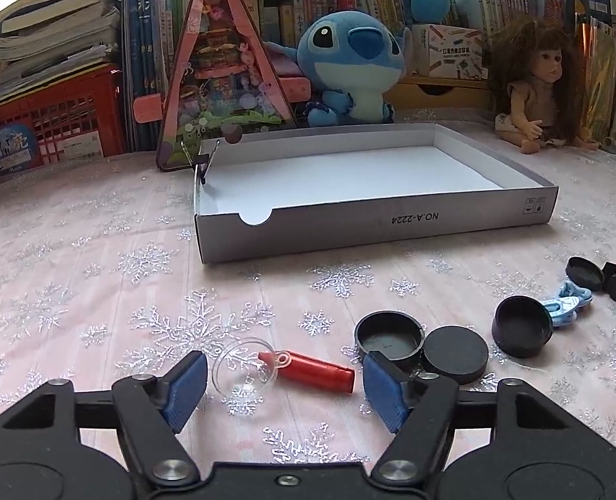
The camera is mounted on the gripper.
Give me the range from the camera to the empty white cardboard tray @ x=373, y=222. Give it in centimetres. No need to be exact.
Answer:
About 25 centimetres from the camera.
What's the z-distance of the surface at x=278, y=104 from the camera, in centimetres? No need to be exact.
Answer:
45 centimetres.
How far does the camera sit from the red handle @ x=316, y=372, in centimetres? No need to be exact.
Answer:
Close to 16 centimetres.
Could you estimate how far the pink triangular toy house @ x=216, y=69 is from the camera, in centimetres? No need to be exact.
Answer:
42 centimetres.
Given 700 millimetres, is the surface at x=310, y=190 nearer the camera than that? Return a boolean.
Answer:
true
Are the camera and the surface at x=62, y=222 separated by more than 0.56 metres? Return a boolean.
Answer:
false
